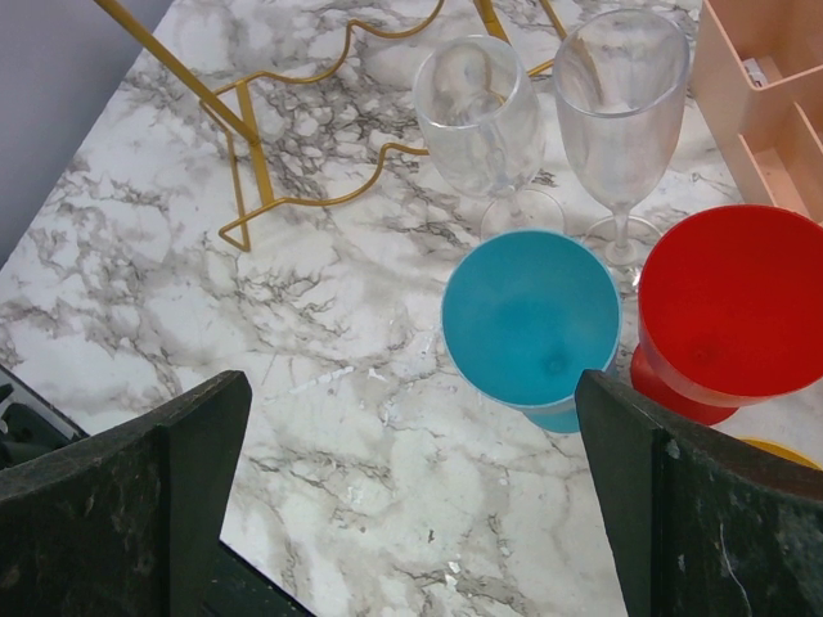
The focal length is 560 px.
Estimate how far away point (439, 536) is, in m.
0.397
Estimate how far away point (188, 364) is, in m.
0.510
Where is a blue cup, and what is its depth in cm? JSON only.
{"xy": [531, 301], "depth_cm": 31.7}
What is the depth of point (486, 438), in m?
0.407
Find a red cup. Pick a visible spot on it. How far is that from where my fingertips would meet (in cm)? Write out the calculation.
Where the fingertips would meet: pixel (414, 383), depth: about 14.9 cm
Red cup: pixel (750, 286), depth: about 24.5 cm
Forward = object depth - fingertip depth = 24.5 - 14.9 = 9.6 cm
Right of the fingertips: about 14.5 cm
Down from the fingertips: about -3.0 cm
Total distance = sqrt(forward^2 + right^2 + down^2) = sqrt(9.6^2 + 14.5^2 + (-3.0)^2) = 17.6 cm
